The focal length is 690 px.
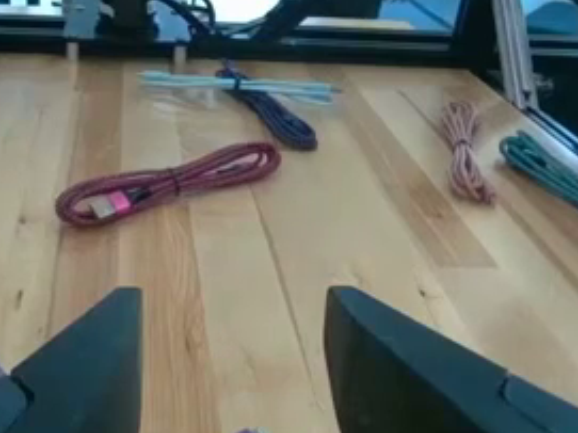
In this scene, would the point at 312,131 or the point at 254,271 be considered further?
the point at 312,131

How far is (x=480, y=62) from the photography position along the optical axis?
767 millimetres

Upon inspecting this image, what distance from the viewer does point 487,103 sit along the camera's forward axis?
686 mm

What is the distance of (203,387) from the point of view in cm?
31.2

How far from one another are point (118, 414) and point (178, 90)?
56.5 centimetres

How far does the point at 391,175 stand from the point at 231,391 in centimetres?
25.7

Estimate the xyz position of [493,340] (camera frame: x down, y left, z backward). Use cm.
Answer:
(6.3, -10.2, -37.4)

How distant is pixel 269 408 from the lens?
30.7 cm

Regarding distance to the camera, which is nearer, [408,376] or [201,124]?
[408,376]

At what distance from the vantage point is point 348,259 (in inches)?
16.56

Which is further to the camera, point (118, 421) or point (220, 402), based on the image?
point (220, 402)

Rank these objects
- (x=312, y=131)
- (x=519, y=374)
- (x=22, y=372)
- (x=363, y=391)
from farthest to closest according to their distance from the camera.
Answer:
(x=312, y=131) > (x=519, y=374) > (x=363, y=391) > (x=22, y=372)

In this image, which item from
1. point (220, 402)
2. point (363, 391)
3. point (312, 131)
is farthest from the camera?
point (312, 131)

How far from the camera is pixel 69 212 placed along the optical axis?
1.329ft

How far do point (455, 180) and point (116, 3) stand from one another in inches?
14.71

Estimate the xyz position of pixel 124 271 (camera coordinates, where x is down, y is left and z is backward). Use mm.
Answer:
(31, 92, -375)

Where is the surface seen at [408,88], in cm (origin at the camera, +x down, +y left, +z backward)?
(-12.5, -11.2, -69.7)

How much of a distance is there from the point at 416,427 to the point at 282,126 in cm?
48.7

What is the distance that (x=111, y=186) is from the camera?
427mm

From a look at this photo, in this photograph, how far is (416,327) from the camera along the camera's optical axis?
94mm

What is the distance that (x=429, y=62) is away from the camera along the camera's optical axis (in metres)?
0.765
